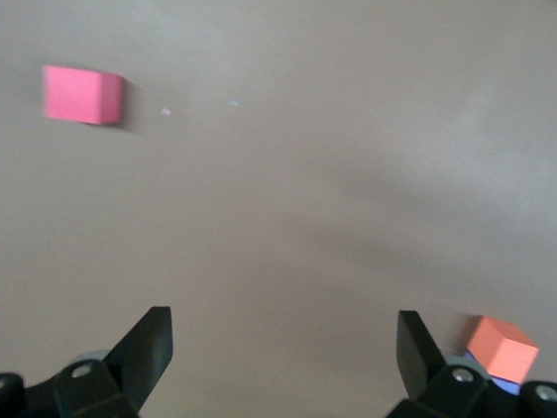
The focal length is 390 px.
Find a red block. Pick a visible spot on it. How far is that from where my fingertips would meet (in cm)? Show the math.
Where the fingertips would meet: pixel (285, 329), depth: about 16.4 cm
Red block: pixel (82, 93), depth: about 44.3 cm
Ahead = object depth - fingertip depth = 44.3 - 16.4 = 27.9 cm
Right of the fingertips: about -25.3 cm
Down from the fingertips: about -16.8 cm
Straight-line distance = sqrt(ahead^2 + right^2 + down^2) = sqrt(27.9^2 + (-25.3)^2 + (-16.8)^2) = 41.2 cm
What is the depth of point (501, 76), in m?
0.529
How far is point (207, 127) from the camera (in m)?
0.518
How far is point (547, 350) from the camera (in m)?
0.631
